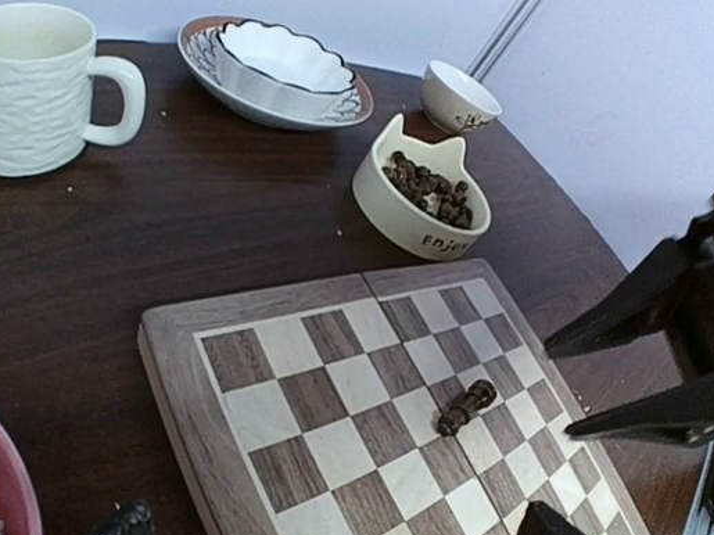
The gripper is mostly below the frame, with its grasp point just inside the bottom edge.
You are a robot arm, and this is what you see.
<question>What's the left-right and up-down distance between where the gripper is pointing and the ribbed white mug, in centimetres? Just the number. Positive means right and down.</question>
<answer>(-16.9, -11.9)</answer>
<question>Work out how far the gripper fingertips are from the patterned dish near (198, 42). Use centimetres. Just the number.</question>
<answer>42.3</answer>
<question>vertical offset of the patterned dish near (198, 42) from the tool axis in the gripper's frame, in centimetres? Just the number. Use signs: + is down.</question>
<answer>-14.1</answer>
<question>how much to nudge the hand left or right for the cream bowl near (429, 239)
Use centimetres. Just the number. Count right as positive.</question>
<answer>+7.4</answer>
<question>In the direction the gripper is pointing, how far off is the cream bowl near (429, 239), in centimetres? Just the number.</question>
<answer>29.5</answer>
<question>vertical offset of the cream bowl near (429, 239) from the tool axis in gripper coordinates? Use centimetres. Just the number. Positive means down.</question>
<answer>+2.8</answer>
